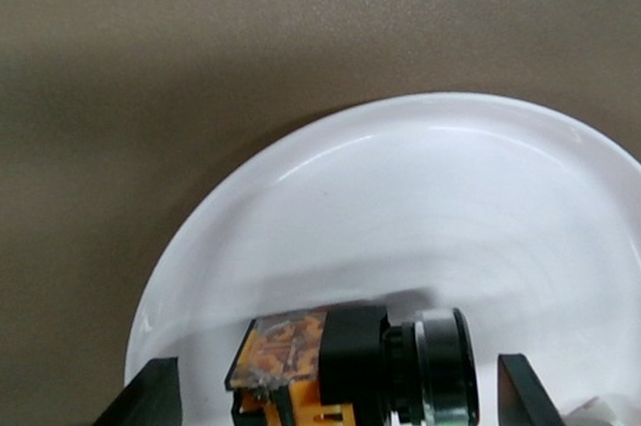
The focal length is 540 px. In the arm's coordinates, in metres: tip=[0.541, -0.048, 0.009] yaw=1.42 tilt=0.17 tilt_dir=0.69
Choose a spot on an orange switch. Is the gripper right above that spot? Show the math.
Orange switch: at (350, 383)
Going straight down, the gripper lands at: (338, 365)
Gap right in the picture ≈ 0.002 m
Gap up in the picture ≈ 0.008 m (as if seen from straight overhead; perspective puts the point's pixel below the landing spot)
Picture right, in the arm's axes = (cos(yaw), sin(yaw)) = (cos(1.42), sin(1.42)) = (0.150, 0.989)
Picture up, in the arm's axes = (-sin(yaw), cos(yaw)) = (-0.989, 0.150)
Move = gap right * picture right + gap up * picture up = 0.002 * (0.150, 0.989) + 0.008 * (-0.989, 0.150) = (-0.008, 0.003) m
Target = tip + move = (0.541, -0.048) + (-0.008, 0.003) = (0.533, -0.045) m
Distance to move = sqrt((-0.008)^2 + 0.003^2) = 0.009 m
Lined up (within 0.02 m)? 0.009 < 0.02, so yes
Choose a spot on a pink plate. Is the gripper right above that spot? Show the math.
Pink plate: at (580, 208)
Going straight down, the gripper lands at: (338, 365)
Gap right in the picture ≈ 0.081 m
Gap up in the picture ≈ 0.043 m
Picture right, in the arm's axes = (cos(yaw), sin(yaw)) = (cos(1.42), sin(1.42)) = (0.150, 0.989)
Picture up, in the arm's axes = (-sin(yaw), cos(yaw)) = (-0.989, 0.150)
Move = gap right * picture right + gap up * picture up = 0.081 * (0.150, 0.989) + 0.043 * (-0.989, 0.150) = (-0.030, 0.087) m
Target = tip + move = (0.541, -0.048) + (-0.030, 0.087) = (0.511, 0.039) m
Distance to move = sqrt((-0.030)^2 + 0.087^2) = 0.092 m
Lined up (within 0.02 m)? 0.092 >= 0.02, so no
